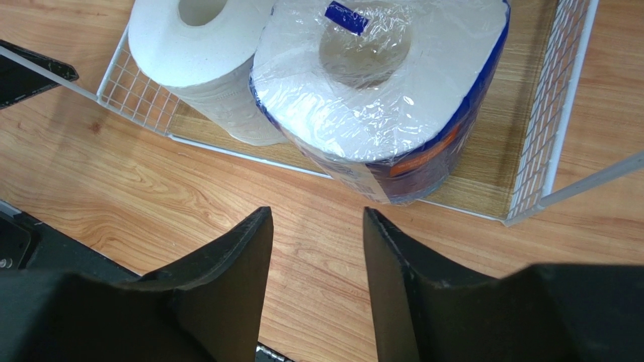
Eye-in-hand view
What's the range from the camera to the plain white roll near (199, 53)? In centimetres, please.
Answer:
18.1 centimeters
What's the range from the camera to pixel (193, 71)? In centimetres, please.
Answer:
17.9 centimeters
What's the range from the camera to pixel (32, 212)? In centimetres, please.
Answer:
35.6 centimeters
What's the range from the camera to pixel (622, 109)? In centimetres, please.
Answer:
21.0 centimeters
